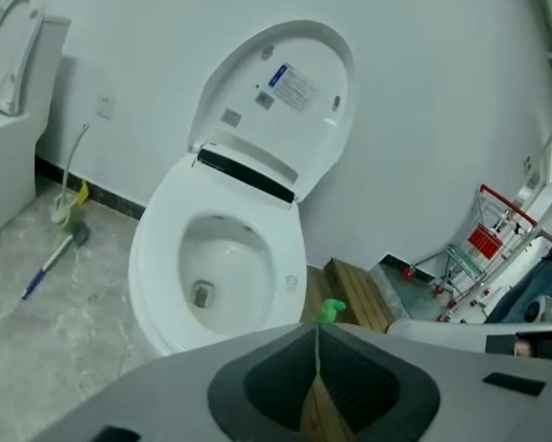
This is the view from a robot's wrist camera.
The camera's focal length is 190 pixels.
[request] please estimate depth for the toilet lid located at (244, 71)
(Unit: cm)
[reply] Roughly 45.7 centimetres.
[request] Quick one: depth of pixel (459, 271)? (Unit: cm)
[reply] Approximately 110.0 centimetres.
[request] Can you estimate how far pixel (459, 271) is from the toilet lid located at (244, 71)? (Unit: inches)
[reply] Somewhere around 77.4 inches.
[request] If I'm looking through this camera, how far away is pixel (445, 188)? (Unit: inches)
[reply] I'd say 31.1 inches.
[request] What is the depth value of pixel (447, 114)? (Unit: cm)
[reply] Roughly 57.5 centimetres from the viewpoint.
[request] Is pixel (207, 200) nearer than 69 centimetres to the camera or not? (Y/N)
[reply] Y
